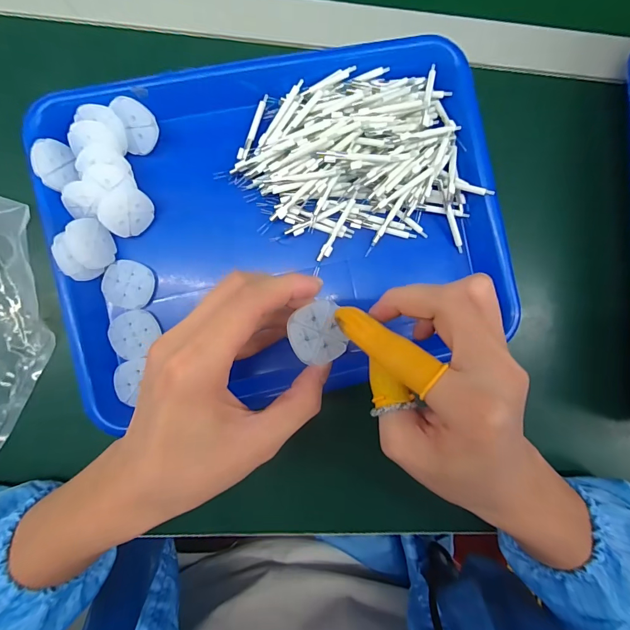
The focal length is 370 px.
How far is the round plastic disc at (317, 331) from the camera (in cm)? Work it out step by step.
Opposite edges: (317, 297), (317, 365)
Physical size ≈ 3.9 cm
Apparent size = 365 − 297 = 68 px
Distance from the camera = focal length × physical size ÷ apparent size = 370 × 3.9 ÷ 68 = 21.2 cm
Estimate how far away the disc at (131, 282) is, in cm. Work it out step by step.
Opposite edges: (101, 284), (155, 284)
Physical size ≈ 4.1 cm
Apparent size = 155 − 101 = 54 px
Distance from the camera = focal length × physical size ÷ apparent size = 370 × 4.1 ÷ 54 = 28.1 cm
